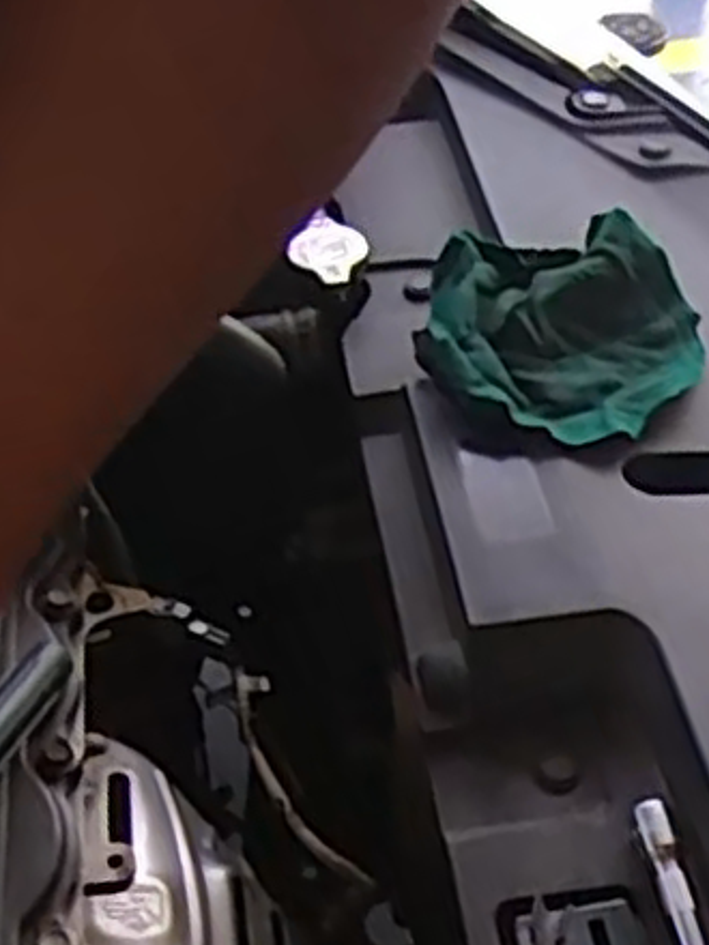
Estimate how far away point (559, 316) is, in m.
0.616
